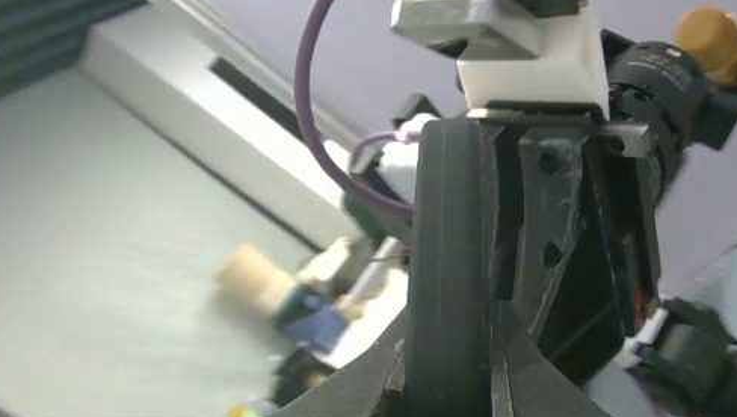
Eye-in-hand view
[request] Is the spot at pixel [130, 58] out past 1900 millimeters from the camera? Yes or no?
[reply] yes
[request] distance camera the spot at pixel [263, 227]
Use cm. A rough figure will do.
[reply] 365
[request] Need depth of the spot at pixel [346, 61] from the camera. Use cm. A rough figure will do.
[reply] 88
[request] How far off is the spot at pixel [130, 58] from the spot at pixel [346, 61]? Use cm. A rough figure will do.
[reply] 299
